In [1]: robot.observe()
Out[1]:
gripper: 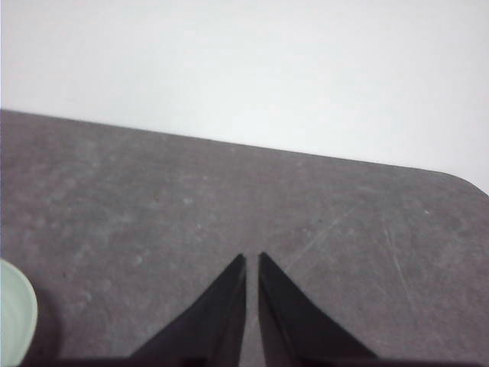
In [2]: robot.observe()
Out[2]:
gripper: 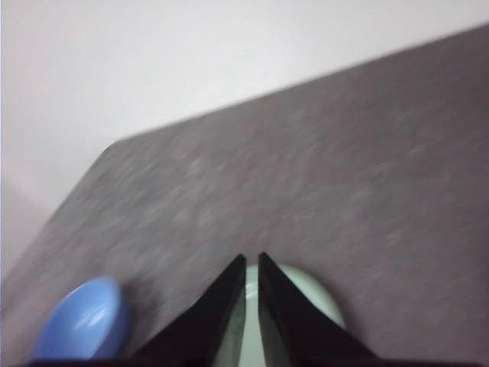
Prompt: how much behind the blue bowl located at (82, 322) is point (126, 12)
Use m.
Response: Something like 0.204 m.

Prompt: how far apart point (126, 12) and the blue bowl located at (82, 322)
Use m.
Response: 0.579 m

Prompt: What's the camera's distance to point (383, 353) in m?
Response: Around 0.295 m.

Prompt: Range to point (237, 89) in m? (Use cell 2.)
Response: Estimated at 0.757 m.

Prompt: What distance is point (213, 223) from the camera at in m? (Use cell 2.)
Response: Its depth is about 0.525 m.

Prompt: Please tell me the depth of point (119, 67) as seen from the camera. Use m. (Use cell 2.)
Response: It's 0.803 m away.

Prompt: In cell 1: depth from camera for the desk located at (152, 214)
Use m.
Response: That's 0.430 m.

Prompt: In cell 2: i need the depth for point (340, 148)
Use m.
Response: Roughly 0.503 m.

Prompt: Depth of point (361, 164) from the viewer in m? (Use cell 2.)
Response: 0.461 m from the camera.

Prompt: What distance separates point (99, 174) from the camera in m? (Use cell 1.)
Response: Close to 0.504 m.

